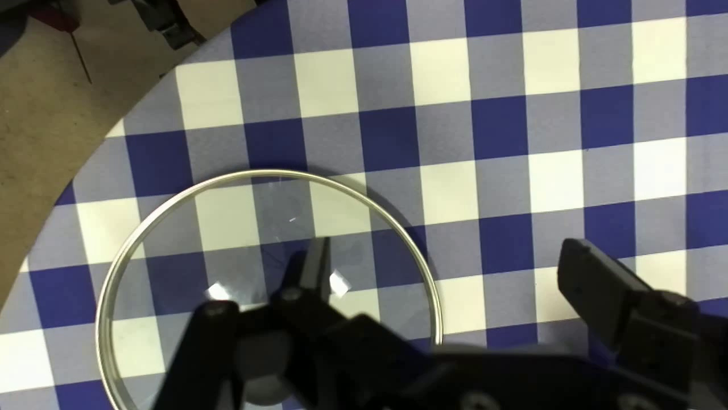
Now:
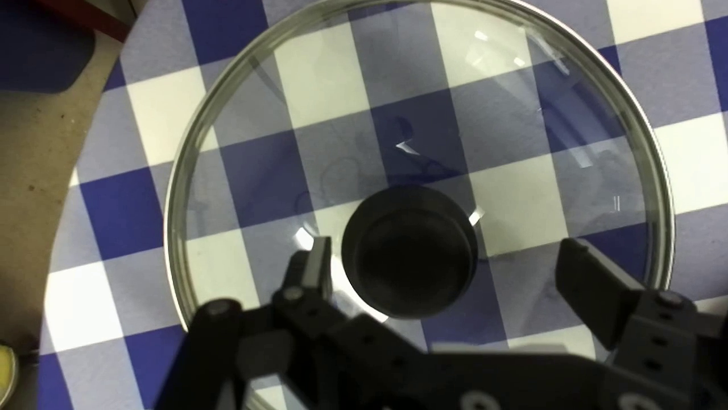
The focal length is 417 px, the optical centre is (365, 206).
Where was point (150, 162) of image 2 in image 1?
[89, 261]
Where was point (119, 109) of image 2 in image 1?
[68, 220]
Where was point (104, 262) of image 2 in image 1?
[44, 329]
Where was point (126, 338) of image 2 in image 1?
[56, 387]
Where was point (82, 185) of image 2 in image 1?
[31, 273]
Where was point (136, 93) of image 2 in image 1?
[83, 210]
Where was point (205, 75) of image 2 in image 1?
[140, 204]
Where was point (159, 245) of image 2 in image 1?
[91, 321]
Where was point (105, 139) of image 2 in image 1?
[54, 240]
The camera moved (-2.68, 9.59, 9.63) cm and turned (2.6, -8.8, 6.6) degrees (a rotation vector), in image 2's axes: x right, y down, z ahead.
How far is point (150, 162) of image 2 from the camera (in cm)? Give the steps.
Same point in image 1: (89, 261)
Lens distortion: small
With the camera's turn undone = (89, 261) rotated by (-2.6, 8.8, -6.6) degrees = (180, 301)
Shift in y = 301 - 162 = 139 px
Pixels from centre = 301 - 206 = 95 px
Depth = (focal length * move down - pixels from centre * move ahead) / shift = (417 * 9.59 - 95 * 9.63) / 139 = (3999.03 - 914.85) / 139 = 3084.18 / 139 = 22.2 cm
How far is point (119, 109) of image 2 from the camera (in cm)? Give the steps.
Same point in image 1: (68, 220)
Lens distortion: small
With the camera's turn undone = (68, 220) rotated by (-2.6, 8.8, -6.6) degrees = (159, 265)
Shift in y = 265 - 109 = 156 px
Pixels from centre = 265 - 206 = 59 px
Depth = (focal length * move down - pixels from centre * move ahead) / shift = (417 * 9.59 - 59 * 9.63) / 156 = (3999.03 - 568.17) / 156 = 3430.86 / 156 = 22.0 cm
